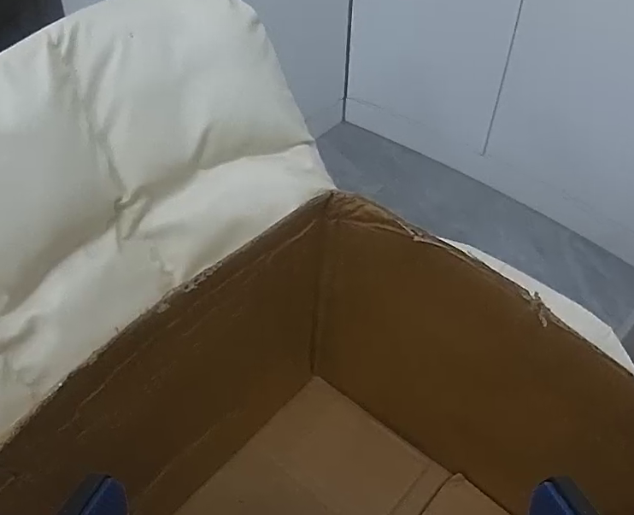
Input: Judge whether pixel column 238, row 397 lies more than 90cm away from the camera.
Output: Nope
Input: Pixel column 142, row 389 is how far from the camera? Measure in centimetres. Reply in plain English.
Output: Pixel column 142, row 389 is at a depth of 27.0cm.
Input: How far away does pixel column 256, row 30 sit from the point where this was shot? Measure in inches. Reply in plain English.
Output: The z-distance from the camera to pixel column 256, row 30 is 16.6in.
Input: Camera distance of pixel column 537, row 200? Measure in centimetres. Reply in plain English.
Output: The estimated depth of pixel column 537, row 200 from the camera is 122.3cm.
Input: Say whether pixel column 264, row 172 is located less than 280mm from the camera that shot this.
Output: Nope
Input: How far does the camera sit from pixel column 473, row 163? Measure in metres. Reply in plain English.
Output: The camera sees pixel column 473, row 163 at a depth of 1.286m.
